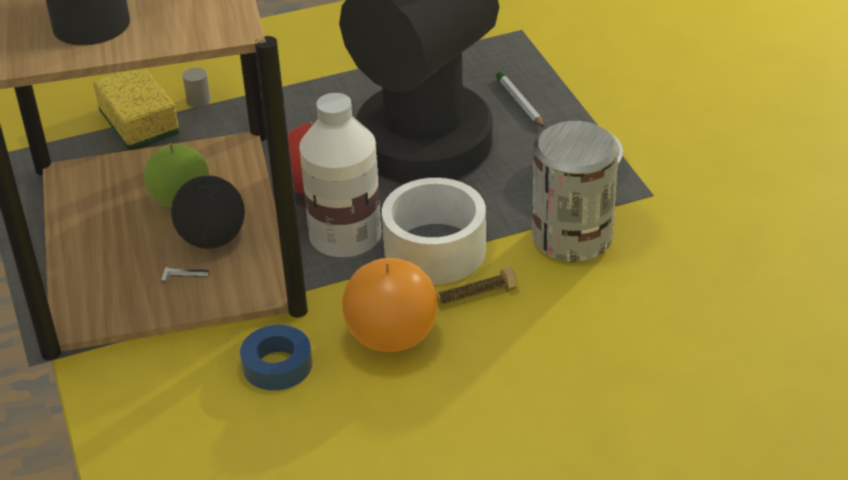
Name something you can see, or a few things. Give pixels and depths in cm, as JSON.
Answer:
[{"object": "sponge", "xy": [136, 108], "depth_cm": 150.2}, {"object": "pencil", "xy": [519, 98], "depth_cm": 154.3}]

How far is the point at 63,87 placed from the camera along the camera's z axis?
160.2 cm

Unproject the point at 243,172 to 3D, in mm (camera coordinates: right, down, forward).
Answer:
(-176, -66, 1466)

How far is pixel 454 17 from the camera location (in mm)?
1365

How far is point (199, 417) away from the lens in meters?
1.23

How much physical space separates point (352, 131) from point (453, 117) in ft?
0.54

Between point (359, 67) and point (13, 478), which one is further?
point (13, 478)

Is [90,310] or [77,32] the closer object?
[77,32]

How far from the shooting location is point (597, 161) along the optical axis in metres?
1.29

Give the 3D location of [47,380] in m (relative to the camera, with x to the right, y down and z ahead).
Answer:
(-0.546, 0.204, 2.185)

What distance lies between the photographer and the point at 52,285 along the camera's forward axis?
1.35 metres

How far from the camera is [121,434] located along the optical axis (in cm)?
122.2

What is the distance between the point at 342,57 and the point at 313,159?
33.7 centimetres

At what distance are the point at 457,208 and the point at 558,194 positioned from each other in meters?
0.12

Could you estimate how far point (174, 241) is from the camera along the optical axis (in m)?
1.39

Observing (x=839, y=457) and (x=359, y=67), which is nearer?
(x=839, y=457)

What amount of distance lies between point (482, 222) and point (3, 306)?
47.31 inches

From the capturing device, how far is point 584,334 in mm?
1292
